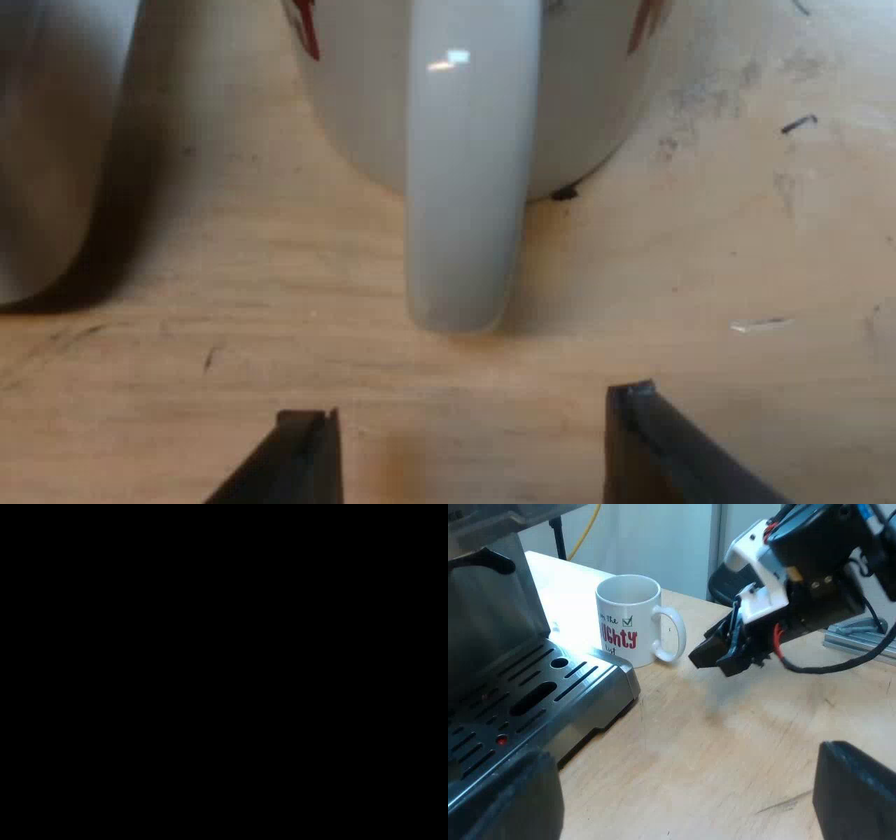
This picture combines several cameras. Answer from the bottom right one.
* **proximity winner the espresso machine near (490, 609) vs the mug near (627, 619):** espresso machine
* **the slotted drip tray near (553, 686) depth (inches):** 17
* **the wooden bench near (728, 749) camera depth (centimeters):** 44
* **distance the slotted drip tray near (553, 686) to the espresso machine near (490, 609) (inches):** 4
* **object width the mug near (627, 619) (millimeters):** 104
